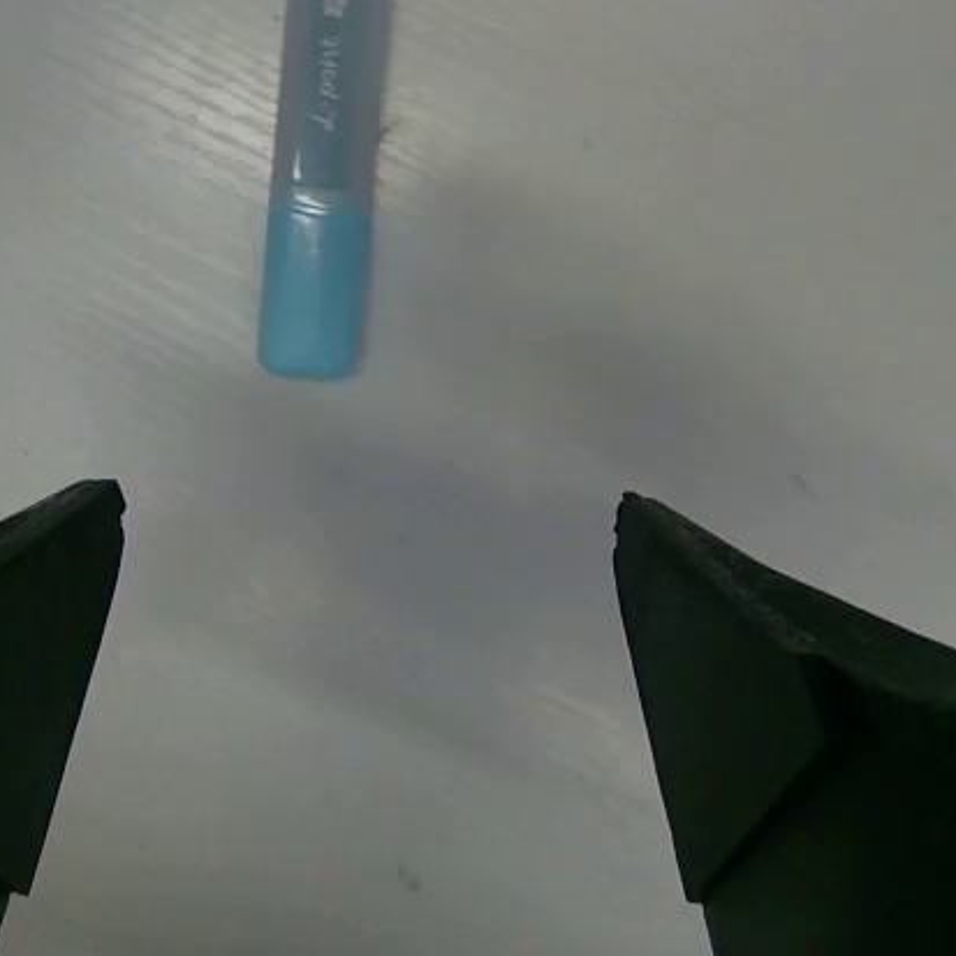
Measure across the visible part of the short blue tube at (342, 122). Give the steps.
Real span ≈ 2.6 cm
Opposite edges: (279, 118), (381, 126)
Apparent span = √((381 − 279)² + (126 − 118)²) = 102 px
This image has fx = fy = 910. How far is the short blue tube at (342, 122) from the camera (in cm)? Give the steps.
Depth = focal length × real span ÷ apparent span = 910 × 2.6 ÷ 102 = 23.2 cm
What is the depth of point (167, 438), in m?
0.246
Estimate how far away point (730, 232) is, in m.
0.238
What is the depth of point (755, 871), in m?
0.090
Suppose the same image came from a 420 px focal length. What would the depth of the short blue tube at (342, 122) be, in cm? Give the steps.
Depth = focal length × real span ÷ apparent span = 420 × 2.6 ÷ 102 = 10.7 cm
